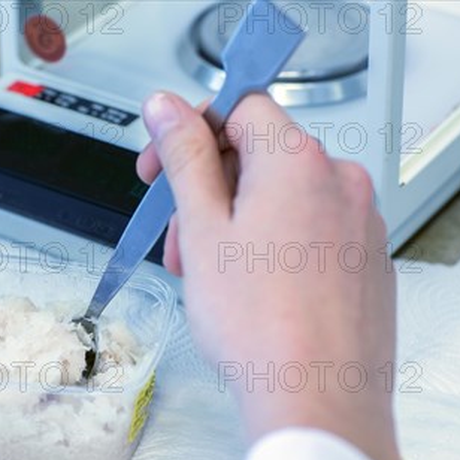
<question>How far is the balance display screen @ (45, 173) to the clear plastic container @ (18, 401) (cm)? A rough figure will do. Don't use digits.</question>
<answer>Seventeen centimetres</answer>
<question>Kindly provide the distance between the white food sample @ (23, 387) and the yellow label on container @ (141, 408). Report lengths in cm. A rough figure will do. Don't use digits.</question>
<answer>Five centimetres</answer>
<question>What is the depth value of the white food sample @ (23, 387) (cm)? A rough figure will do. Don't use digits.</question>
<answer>Sixty-six centimetres</answer>
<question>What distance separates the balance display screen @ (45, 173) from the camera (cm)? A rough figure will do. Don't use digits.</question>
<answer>Eighty-one centimetres</answer>
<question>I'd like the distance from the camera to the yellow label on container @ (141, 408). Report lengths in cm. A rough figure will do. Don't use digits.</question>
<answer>Sixty-nine centimetres</answer>
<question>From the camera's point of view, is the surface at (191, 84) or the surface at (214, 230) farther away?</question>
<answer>The surface at (191, 84)</answer>
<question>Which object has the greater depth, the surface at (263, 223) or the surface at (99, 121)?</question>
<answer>The surface at (99, 121)</answer>
